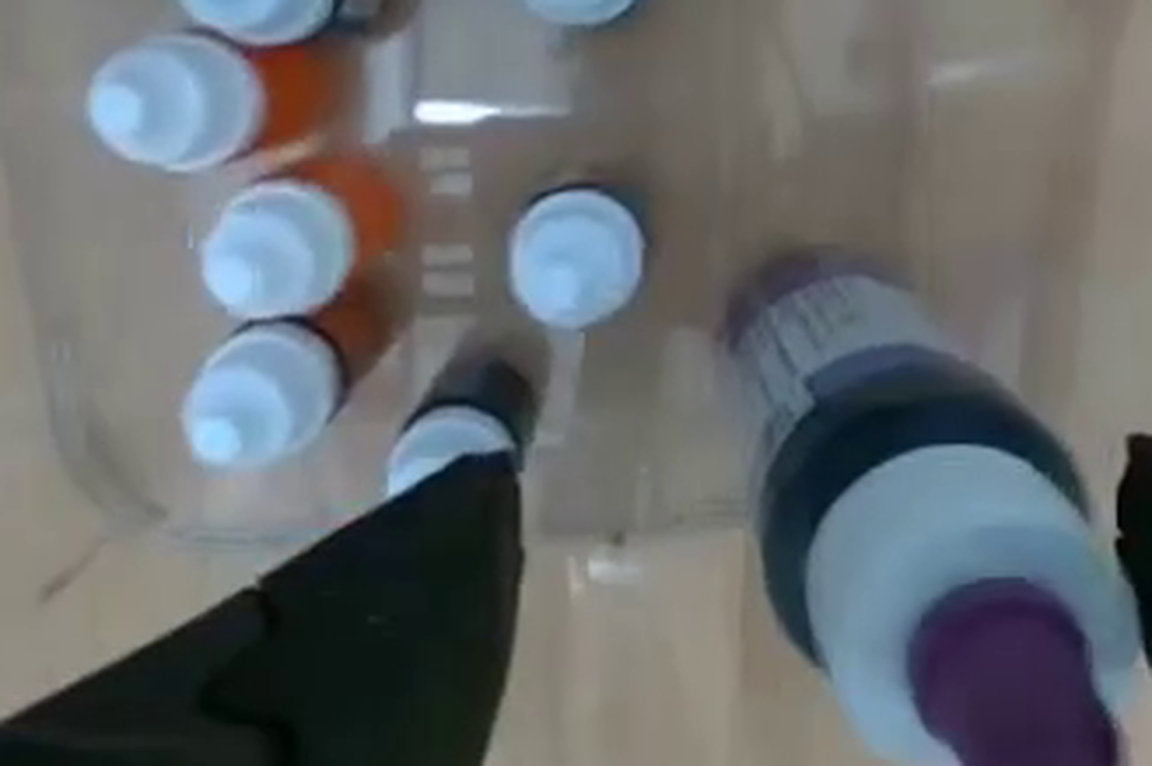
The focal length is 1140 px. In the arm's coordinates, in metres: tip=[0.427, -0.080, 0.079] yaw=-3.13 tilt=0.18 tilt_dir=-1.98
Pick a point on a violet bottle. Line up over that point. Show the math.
Violet bottle: pixel (926, 561)
Spot straight below the gripper: (805, 459)
Gap right in the image ~ 0.008 m
Gap up in the image ~ -0.004 m
Image right, in the arm's axes = (cos(yaw), sin(yaw)) = (cos(-3.13), sin(-3.13)) = (-1.000, -0.012)
Image up, in the arm's axes = (-sin(yaw), cos(yaw)) = (0.012, -1.000)
Move = gap right * image right + gap up * image up = 0.008 * (-1.000, -0.012) + (-0.004) * (0.012, -1.000) = (-0.008, 0.004) m
New position = tip + move = (0.427, -0.080) + (-0.008, 0.004) = (0.419, -0.076) m
Length of the move = sqrt((-0.008)**2 + 0.004**2) = 0.009 m
Lined up before the move (within 0.02 m)? 0.009 < 0.02, so yes
